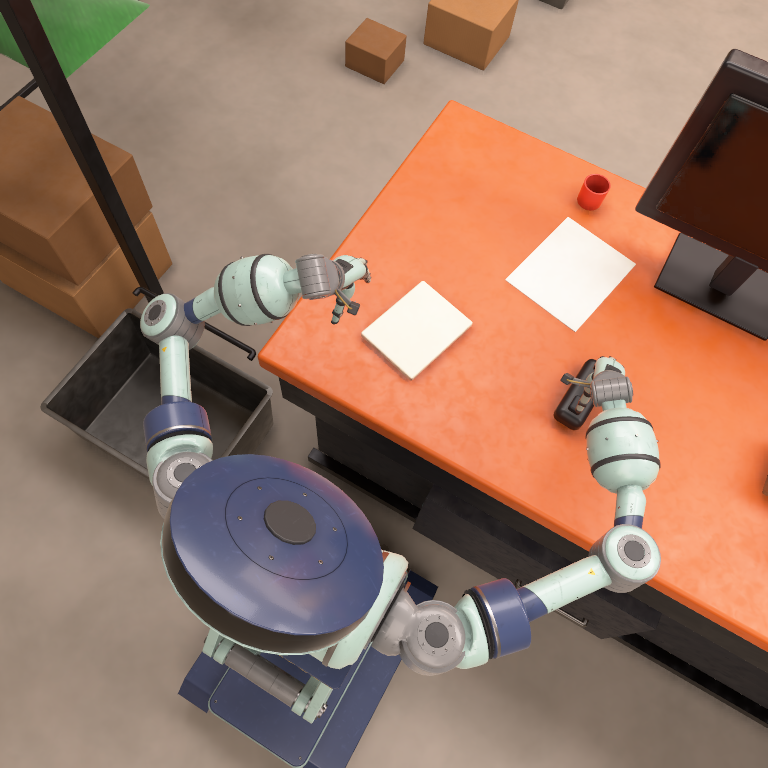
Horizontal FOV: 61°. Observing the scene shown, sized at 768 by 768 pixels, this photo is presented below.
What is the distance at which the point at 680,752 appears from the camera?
2014 mm

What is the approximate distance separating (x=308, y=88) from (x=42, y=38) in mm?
1804

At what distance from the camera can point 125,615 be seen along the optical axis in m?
2.088

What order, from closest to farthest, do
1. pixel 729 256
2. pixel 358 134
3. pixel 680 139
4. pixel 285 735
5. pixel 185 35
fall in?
1. pixel 680 139
2. pixel 729 256
3. pixel 285 735
4. pixel 358 134
5. pixel 185 35

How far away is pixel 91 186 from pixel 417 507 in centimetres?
141.1

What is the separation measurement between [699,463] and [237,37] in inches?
114.86

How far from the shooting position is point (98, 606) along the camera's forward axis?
209.4 centimetres

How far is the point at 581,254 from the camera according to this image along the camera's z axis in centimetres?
171.1

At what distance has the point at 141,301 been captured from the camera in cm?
256.5

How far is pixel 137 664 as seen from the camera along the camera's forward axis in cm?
203.1

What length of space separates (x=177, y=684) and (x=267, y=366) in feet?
3.690

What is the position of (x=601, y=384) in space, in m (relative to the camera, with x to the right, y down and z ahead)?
(0.406, 0.001, 1.227)

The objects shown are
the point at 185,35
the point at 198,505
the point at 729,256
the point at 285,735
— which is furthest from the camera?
the point at 185,35

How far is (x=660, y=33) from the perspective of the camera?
11.147 ft

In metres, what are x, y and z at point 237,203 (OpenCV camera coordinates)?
(-0.622, -0.767, 2.790)

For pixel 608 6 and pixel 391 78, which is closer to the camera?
pixel 391 78

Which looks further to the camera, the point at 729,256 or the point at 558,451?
the point at 729,256

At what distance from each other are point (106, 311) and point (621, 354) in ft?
5.883

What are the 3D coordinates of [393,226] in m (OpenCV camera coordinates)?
(0.025, -0.412, 1.719)

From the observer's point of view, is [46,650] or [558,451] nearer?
[558,451]

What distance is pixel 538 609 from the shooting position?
3.327 ft

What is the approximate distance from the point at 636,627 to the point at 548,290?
895 millimetres

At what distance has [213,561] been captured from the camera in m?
0.694
